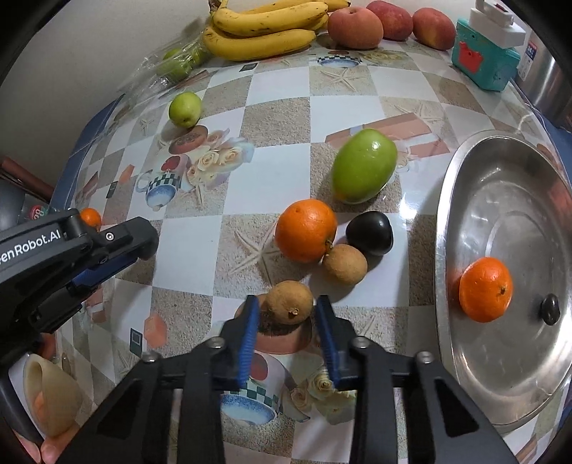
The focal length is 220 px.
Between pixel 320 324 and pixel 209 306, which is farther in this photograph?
pixel 209 306

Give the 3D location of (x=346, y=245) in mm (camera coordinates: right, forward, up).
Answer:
(34, 118, 0)

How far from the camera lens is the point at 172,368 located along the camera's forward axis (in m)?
0.064

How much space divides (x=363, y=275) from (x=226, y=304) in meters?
0.094

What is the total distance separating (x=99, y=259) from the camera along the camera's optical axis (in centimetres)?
8.2

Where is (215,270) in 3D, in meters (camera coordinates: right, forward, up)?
(-0.051, 0.155, -0.018)

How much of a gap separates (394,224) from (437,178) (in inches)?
2.19

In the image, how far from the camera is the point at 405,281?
123 mm

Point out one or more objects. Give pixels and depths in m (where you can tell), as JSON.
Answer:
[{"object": "small dark fruit", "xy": [550, 308]}, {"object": "steel tray", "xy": [464, 199], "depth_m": 0.115}, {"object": "brown round fruit", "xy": [290, 302], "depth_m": 0.114}, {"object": "teal power strip", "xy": [482, 60]}, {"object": "green mango", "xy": [364, 165], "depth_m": 0.115}]

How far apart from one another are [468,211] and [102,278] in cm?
26.0

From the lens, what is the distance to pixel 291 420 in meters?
0.115

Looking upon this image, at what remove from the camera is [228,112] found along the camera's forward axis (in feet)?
0.644

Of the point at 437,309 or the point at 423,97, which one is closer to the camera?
the point at 437,309

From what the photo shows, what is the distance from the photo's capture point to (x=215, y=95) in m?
0.211

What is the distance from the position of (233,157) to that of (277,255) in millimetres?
96

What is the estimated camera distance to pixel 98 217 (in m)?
0.203

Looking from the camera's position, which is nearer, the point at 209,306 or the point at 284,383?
the point at 284,383

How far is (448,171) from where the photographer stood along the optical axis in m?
0.100
